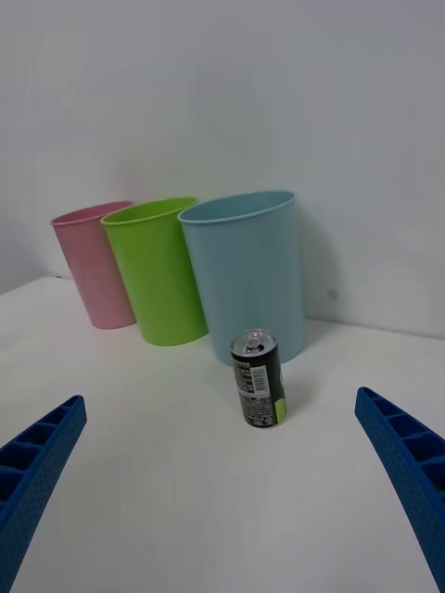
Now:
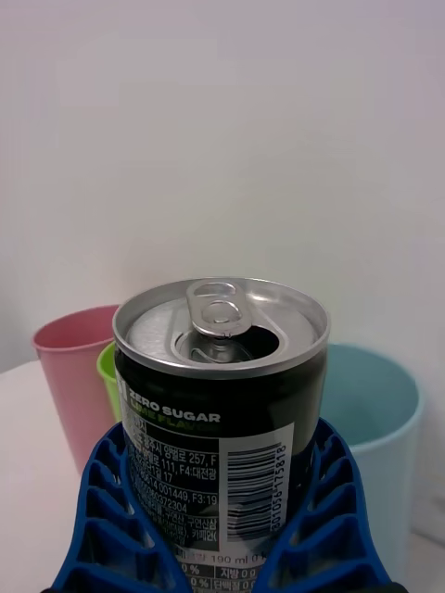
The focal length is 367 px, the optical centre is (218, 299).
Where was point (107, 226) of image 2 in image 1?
[95, 138]
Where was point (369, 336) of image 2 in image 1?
[278, 182]
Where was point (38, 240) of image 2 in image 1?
[38, 163]
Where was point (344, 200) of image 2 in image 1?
[253, 87]
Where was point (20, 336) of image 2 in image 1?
[30, 255]
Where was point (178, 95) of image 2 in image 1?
[139, 22]
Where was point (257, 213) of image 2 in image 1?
[201, 107]
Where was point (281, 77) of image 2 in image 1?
[206, 2]
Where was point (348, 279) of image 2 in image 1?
[261, 144]
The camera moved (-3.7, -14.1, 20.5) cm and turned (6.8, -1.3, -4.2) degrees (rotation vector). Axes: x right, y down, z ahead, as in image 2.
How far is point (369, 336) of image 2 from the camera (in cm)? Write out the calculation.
In image 1: (278, 182)
Lens distortion: small
Without the rotation = (278, 182) rotated by (-6.8, 1.3, 4.2) degrees = (291, 233)
Disparity in y = 233 - 336 = -103 px
Pixels from centre = 233 - 299 = -66 px
Depth = (focal length · move down - pixels from centre · move ahead) / disparity = (367 · (-14.1) - (-66) · 20.5) / (-103) = (-5174.7 - (-1353)) / (-103) = -3821.7 / (-103) = 37.1 cm
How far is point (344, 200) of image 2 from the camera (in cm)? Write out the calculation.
In image 1: (253, 87)
Lens distortion: small
Without the rotation = (253, 87) rotated by (-6.8, 1.3, 4.2) degrees = (272, 144)
Disparity in x = 272 - 344 = -72 px
Pixels from centre = 272 - 218 = 54 px
Depth = (focal length · move right - pixels from centre · move ahead) / disparity = (367 · (-3.7) - 54 · 20.5) / (-72) = (-1357.9 - 1107) / (-72) = -2464.9 / (-72) = 34.2 cm
